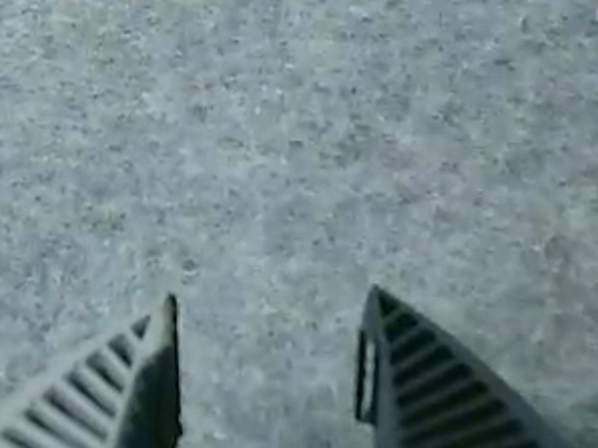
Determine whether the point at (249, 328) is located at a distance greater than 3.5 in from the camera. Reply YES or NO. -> YES
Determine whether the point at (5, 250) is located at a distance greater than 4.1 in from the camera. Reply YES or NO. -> YES
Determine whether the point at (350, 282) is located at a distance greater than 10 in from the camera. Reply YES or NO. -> NO
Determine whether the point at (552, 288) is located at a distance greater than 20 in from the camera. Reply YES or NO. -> NO
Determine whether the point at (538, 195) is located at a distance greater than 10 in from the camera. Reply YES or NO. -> NO
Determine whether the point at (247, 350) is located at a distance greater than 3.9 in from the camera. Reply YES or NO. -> YES
